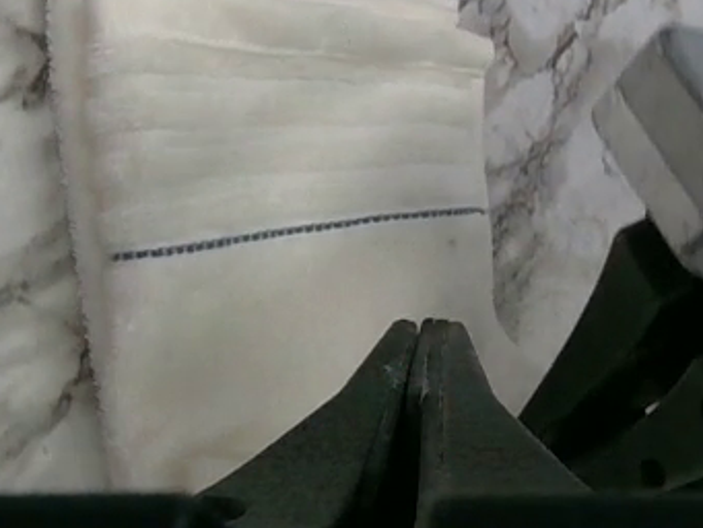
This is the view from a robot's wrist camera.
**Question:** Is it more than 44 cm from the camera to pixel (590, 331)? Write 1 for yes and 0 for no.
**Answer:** 0

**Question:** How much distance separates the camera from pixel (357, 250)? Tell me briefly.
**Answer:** Pixel (357, 250) sits 30.3 cm from the camera.

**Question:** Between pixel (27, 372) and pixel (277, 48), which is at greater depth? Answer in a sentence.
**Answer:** Between pixel (277, 48) and pixel (27, 372), the one that lies farther from the camera is pixel (277, 48).

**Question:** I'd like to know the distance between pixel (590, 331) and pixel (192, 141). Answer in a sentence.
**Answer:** Measured point to point, pixel (590, 331) and pixel (192, 141) are 12.7 cm apart.

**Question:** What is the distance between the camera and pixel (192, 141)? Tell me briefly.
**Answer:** Judging by eye, pixel (192, 141) is 26.8 cm from the camera.

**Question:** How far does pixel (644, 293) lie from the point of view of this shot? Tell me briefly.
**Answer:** Looking through the camera, pixel (644, 293) is about 20.0 cm away.

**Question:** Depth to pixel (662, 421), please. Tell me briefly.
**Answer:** Pixel (662, 421) lies at roughly 20.5 cm from the camera.

